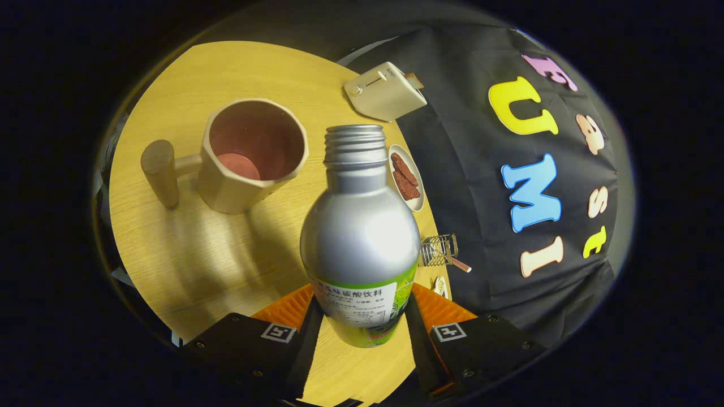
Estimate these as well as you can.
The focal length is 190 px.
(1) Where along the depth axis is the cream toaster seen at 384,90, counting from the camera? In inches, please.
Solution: The cream toaster seen at 384,90 has a depth from the camera of 13.6 in.
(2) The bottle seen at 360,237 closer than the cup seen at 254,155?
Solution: Yes.
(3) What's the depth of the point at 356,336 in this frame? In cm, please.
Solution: Along the camera's viewing axis, the point at 356,336 is 10.9 cm out.
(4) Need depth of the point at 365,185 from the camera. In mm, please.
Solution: Measured from the camera, the point at 365,185 is 77 mm away.
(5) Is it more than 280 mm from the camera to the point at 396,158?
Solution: Yes.
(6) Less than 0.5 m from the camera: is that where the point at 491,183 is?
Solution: No.
